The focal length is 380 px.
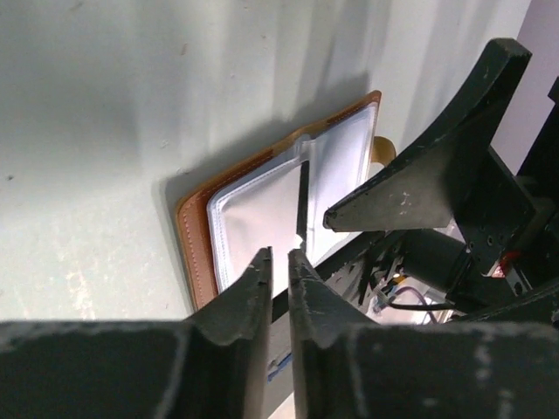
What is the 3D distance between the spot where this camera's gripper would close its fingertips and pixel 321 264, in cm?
16.3

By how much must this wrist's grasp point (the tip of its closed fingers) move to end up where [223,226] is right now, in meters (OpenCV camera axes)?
(-0.025, -0.012, 0.019)

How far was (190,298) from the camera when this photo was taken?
18.4cm

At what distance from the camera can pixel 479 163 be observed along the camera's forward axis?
0.19 meters

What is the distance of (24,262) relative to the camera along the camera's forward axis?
0.375 ft

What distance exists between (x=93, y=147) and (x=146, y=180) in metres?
0.02

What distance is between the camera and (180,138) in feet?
0.46

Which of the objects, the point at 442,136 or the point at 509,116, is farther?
the point at 509,116

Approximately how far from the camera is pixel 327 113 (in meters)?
0.21

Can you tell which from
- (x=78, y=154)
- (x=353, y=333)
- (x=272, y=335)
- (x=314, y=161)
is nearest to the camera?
(x=353, y=333)

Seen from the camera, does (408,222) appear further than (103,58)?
Yes

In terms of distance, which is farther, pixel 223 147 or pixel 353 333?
pixel 223 147

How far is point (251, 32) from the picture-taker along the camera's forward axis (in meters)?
0.15

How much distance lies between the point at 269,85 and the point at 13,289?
0.403ft

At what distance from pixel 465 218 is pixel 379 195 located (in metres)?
0.05

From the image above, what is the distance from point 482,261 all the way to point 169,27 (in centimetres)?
18.1

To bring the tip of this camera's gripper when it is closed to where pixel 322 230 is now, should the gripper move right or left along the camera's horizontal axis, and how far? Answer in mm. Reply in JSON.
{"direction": "right", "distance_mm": 29}

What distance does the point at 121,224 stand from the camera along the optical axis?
136 millimetres

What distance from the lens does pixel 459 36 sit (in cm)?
34.0

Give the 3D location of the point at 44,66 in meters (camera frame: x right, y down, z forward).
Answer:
(-0.062, -0.037, 0.098)

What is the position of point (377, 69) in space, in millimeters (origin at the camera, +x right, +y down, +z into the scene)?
(64, -91, 241)

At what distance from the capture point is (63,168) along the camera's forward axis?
0.11m

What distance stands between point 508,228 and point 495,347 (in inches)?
6.48

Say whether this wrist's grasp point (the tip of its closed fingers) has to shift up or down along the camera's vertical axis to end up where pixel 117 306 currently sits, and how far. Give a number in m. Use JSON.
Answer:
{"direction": "down", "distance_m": 0.020}

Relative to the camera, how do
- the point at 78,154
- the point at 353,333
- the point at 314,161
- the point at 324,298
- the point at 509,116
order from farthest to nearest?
the point at 509,116 → the point at 314,161 → the point at 78,154 → the point at 324,298 → the point at 353,333

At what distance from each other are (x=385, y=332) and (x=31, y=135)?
4.24 inches

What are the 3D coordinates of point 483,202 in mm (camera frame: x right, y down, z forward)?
(105, -3, 190)
